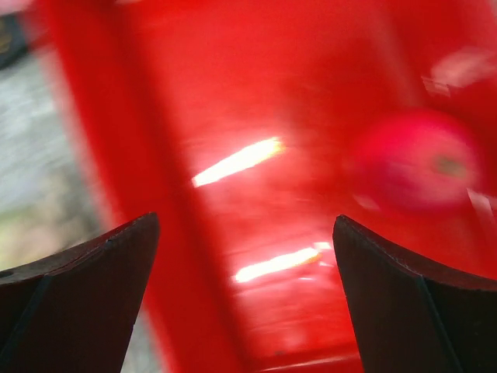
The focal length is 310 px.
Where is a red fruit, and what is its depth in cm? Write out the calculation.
Position in the image: (418, 162)
Opposite edges: (417, 111), (417, 210)
Size in pixels = 210 - 111 = 99 px
Actual size ~ 7.7 cm
Distance = focal length * actual size / size in pixels = 310 * 7.7 / 99 = 24.1 cm
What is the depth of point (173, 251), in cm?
29.0
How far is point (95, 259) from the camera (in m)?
0.094
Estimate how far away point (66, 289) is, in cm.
8.0
